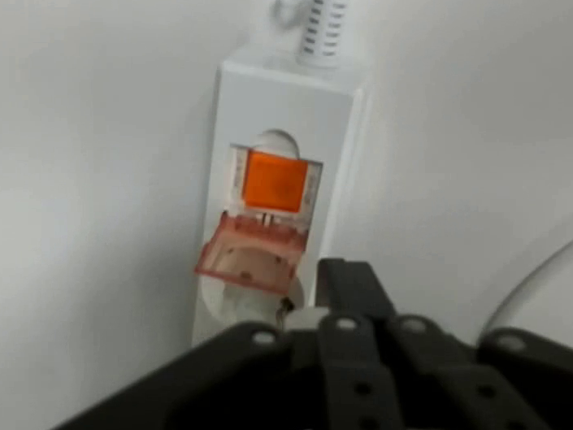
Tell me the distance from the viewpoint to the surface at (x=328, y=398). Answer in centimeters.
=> 9.5 centimeters from the camera.
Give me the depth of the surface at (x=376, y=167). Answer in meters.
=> Its depth is about 0.239 meters.
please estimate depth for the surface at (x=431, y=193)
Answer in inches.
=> Somewhere near 9.4 inches.
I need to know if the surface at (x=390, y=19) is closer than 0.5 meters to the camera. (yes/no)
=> yes
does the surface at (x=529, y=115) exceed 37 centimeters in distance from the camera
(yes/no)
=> no
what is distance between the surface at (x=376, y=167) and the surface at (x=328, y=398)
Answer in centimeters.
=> I'd say 15.4 centimeters.
